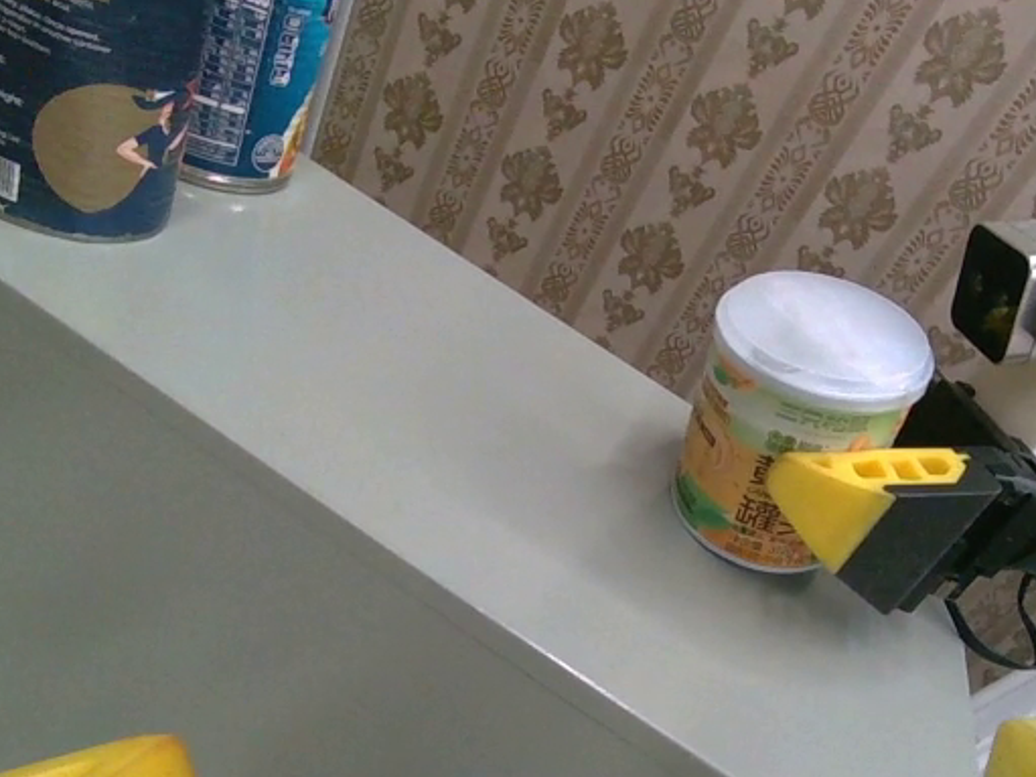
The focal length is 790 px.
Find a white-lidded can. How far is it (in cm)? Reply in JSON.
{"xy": [818, 364], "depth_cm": 25.4}
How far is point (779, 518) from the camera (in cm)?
28.1
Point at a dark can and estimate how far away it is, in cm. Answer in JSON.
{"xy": [65, 86], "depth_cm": 24.1}
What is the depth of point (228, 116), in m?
0.328
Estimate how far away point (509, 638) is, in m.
0.230
